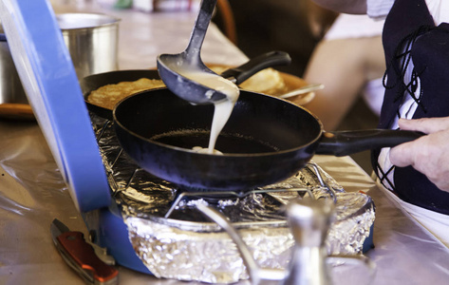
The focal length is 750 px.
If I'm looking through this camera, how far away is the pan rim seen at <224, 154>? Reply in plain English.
It's 88.9 cm away.

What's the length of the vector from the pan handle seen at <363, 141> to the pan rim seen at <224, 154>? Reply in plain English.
About 18.1 cm, straight-line.

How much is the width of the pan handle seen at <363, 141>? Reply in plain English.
Somewhere near 2.5 cm.

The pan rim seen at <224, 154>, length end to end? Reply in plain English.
Around 24.0 cm long.

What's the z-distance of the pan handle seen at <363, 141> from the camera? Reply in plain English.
Close to 93.8 cm.

